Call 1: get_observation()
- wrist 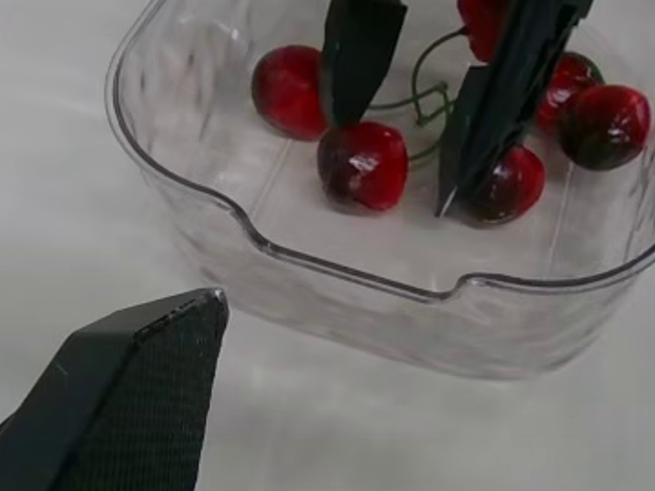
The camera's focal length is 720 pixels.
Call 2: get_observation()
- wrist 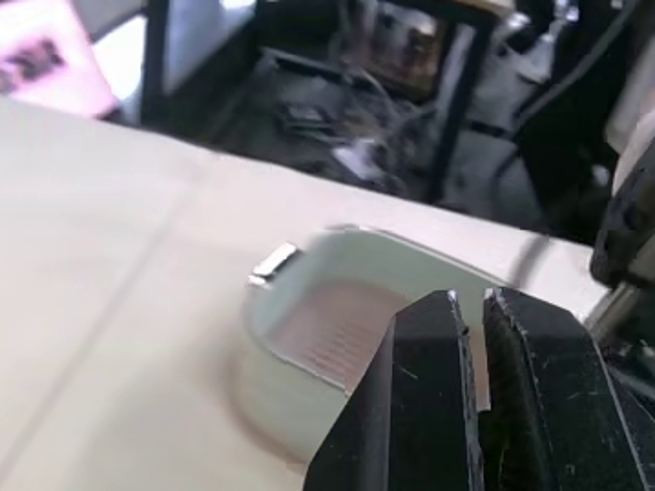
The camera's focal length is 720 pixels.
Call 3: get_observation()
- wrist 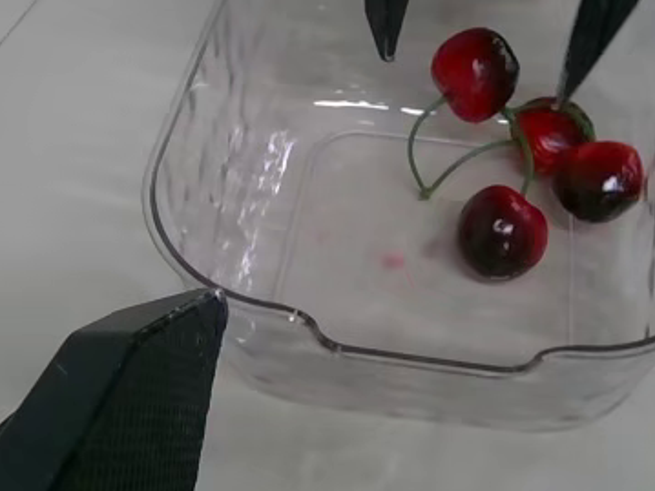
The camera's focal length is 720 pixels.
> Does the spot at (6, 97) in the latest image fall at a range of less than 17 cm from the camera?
No
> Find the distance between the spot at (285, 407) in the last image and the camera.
It's roughly 22.8 cm from the lens.
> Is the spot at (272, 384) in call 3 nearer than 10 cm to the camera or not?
No
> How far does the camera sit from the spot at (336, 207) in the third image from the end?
Depth: 25.3 cm.
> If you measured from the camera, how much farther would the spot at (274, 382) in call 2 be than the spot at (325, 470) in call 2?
Something like 29.6 cm.
